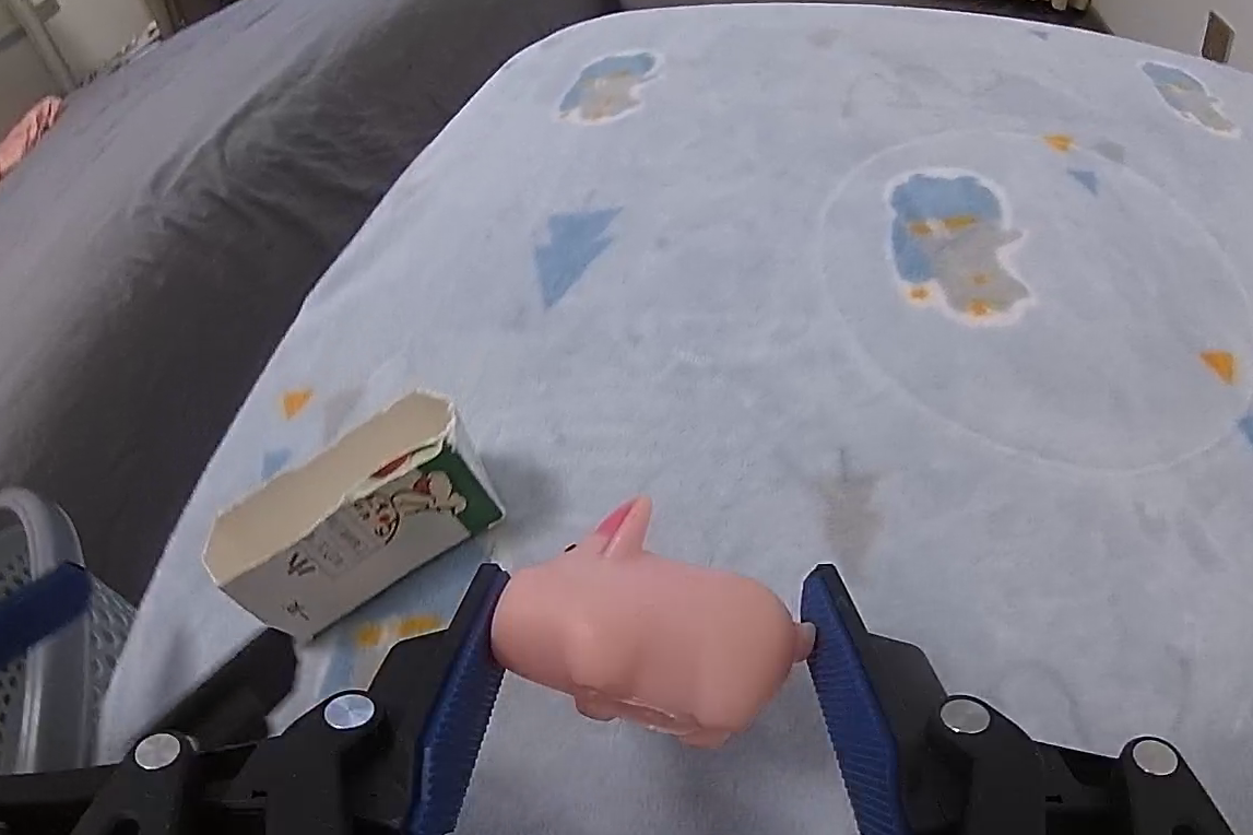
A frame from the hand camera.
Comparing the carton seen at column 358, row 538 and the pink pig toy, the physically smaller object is the pink pig toy.
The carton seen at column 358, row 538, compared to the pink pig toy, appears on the left side in the image.
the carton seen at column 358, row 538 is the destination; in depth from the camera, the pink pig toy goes farther
